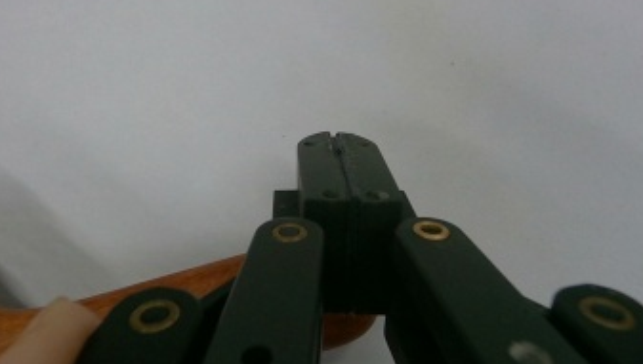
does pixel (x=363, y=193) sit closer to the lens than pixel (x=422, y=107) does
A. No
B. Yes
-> B. Yes
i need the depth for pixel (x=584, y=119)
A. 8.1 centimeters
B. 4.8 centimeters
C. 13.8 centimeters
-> C. 13.8 centimeters
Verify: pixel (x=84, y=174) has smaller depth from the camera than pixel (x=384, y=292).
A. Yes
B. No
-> B. No
